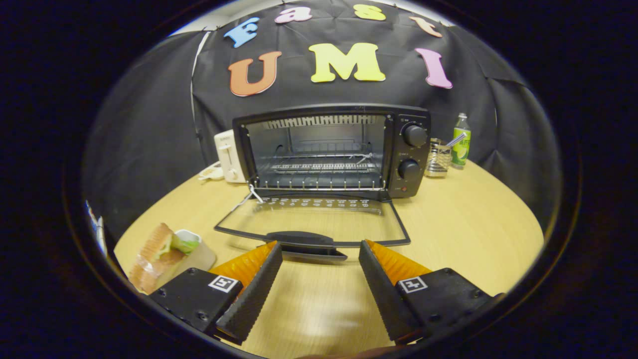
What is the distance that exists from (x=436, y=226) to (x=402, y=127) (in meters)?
0.179

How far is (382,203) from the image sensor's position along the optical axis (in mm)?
270

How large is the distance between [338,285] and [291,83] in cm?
80.0

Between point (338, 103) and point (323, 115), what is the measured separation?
3.1 centimetres

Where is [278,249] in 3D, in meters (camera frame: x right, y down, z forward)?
(-0.041, 0.067, 0.135)

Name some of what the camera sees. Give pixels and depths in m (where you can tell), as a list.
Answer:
- white appliance [228,157]: 0.341 m
- wrapped sandwich [157,254]
- small white dish [197,250]: 0.135 m
- round wooden table [473,224]
- green-labelled bottle [462,142]
- black toaster oven [409,149]: 0.215 m

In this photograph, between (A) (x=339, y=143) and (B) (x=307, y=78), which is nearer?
(A) (x=339, y=143)

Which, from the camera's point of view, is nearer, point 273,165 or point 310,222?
point 310,222

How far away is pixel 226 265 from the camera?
0.288ft

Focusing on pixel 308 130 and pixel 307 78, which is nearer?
pixel 308 130

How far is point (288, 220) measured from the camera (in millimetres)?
248

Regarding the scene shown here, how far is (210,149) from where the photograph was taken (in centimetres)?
72.8

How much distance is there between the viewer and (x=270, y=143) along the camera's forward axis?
12.97 inches

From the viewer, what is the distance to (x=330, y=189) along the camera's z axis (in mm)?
288

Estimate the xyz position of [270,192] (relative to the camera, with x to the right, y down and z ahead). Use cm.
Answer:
(-9.9, 1.5, 29.7)

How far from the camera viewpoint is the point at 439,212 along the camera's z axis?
0.762ft

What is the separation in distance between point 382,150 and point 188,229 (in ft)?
1.259

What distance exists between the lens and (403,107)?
186 millimetres
